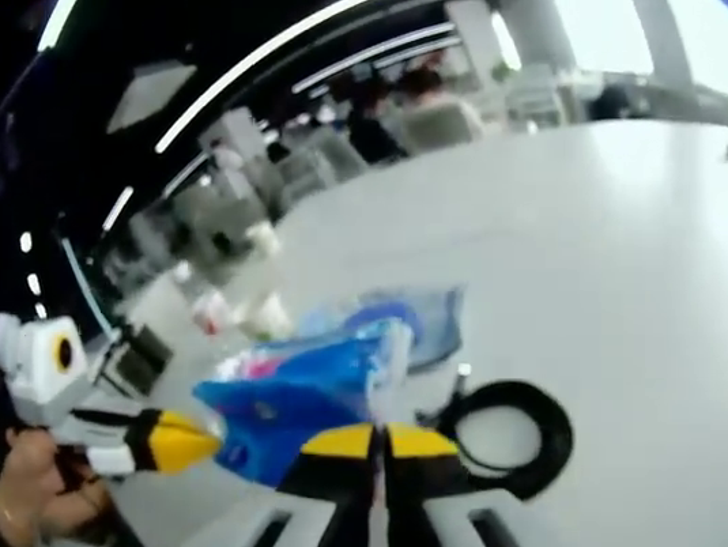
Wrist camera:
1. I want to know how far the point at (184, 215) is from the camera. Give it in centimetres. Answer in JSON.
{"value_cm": 418.0}
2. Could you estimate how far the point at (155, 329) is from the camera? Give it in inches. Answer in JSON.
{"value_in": 59.8}
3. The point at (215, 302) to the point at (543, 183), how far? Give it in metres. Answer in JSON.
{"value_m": 0.601}
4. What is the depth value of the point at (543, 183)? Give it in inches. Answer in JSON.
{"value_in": 18.0}
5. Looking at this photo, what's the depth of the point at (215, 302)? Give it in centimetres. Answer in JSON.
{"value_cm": 37.8}
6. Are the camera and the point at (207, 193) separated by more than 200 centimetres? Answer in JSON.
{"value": true}
